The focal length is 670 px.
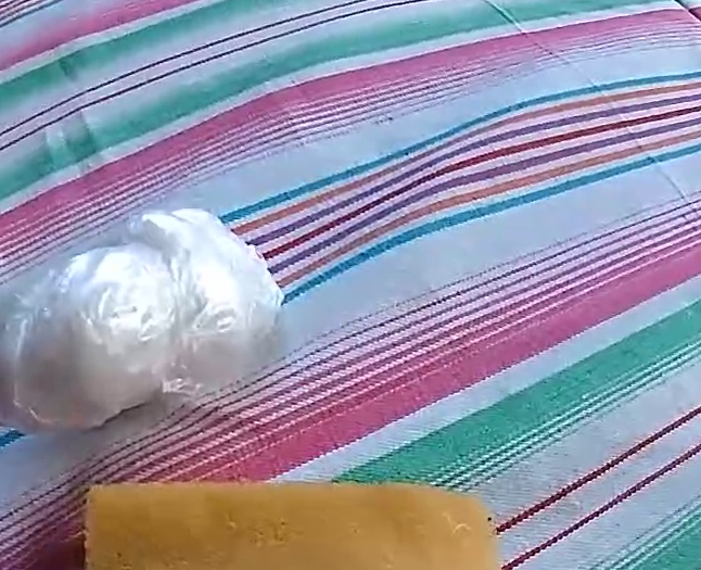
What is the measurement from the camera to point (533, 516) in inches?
5.15

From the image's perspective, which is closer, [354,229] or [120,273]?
[120,273]

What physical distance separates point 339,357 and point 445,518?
2.08 inches

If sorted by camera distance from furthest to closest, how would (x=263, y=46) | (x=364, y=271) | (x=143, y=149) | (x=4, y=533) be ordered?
(x=263, y=46), (x=143, y=149), (x=364, y=271), (x=4, y=533)

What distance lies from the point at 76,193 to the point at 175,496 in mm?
111

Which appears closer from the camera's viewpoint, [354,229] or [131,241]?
[131,241]

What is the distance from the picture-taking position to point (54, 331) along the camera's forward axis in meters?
0.110

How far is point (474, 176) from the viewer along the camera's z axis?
18.5cm

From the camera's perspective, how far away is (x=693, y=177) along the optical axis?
0.638 ft

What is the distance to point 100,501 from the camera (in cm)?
10.1

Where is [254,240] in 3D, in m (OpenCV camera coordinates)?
(-0.024, -0.012, 0.170)

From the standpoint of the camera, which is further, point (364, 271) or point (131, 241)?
point (364, 271)

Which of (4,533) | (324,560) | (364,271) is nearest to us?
(324,560)

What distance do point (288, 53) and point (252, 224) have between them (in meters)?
0.076

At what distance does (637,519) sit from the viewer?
0.429ft

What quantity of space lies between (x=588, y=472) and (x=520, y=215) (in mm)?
73

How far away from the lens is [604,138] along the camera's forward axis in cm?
20.0

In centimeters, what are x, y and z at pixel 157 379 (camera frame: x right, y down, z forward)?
(-3.5, 1.7, 11.8)

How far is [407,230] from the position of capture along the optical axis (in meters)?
0.173

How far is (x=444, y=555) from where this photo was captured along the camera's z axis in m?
0.102

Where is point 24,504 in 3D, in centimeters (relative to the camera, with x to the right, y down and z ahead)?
(-7.2, 4.5, 12.8)

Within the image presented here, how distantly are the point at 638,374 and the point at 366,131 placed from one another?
0.101 metres

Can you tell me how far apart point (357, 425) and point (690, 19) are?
24.4 centimetres
